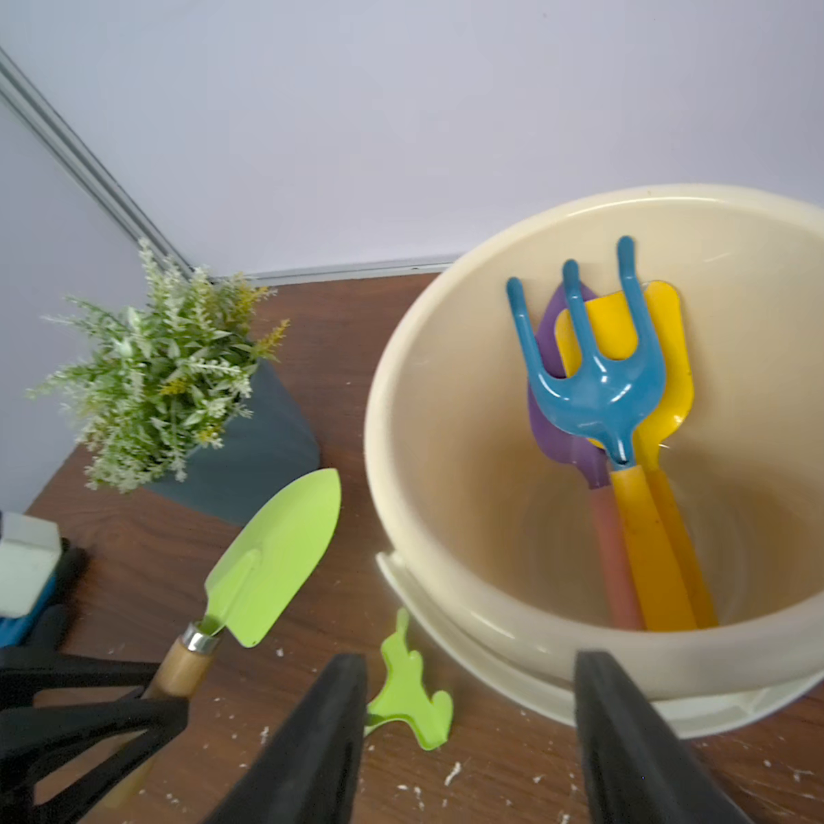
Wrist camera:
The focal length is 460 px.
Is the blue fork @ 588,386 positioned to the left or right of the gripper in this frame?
right
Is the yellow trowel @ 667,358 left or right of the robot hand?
right
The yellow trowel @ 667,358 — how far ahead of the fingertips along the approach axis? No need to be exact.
approximately 159mm
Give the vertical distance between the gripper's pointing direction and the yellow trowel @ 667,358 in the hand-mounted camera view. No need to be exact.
up: 7mm
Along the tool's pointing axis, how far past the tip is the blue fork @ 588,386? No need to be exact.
approximately 142mm
